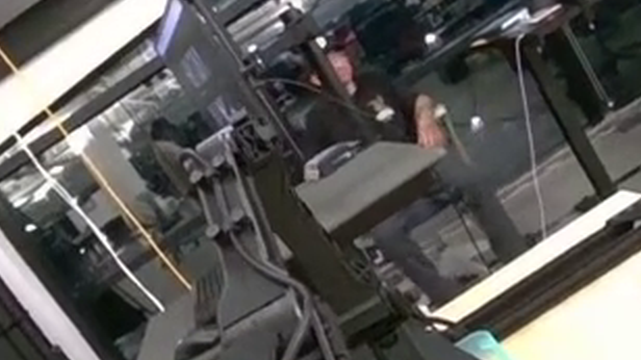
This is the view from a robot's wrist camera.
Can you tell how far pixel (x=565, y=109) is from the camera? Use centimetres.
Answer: approx. 290 cm
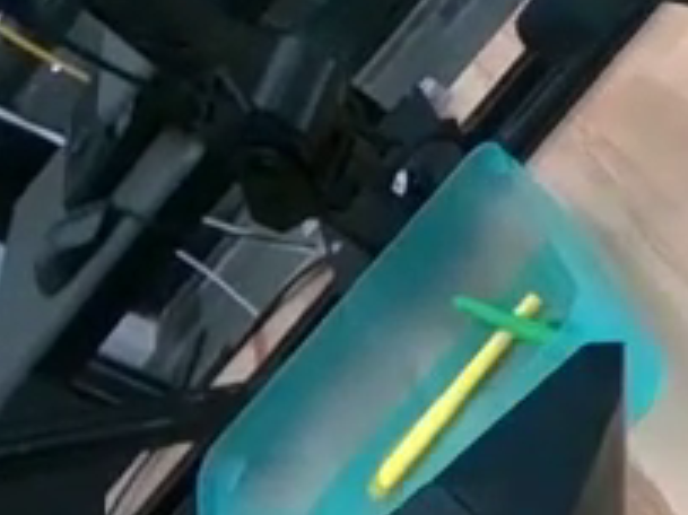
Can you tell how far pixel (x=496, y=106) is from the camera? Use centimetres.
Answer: approx. 73 cm
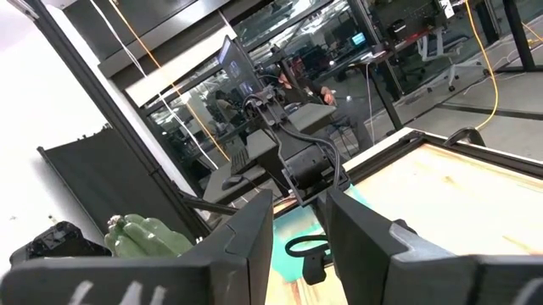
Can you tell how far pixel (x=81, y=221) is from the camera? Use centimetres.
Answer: approx. 293 cm
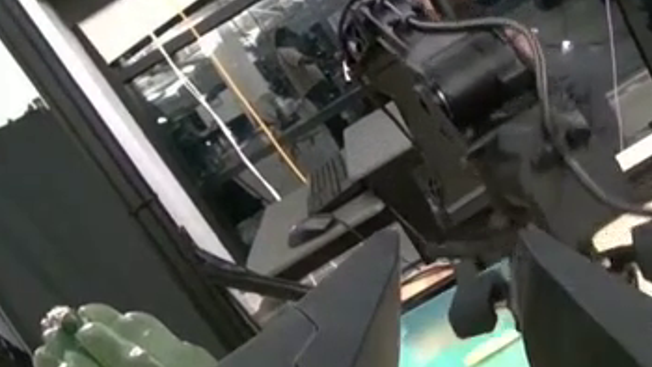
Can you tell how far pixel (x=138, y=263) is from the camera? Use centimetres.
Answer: approx. 350 cm
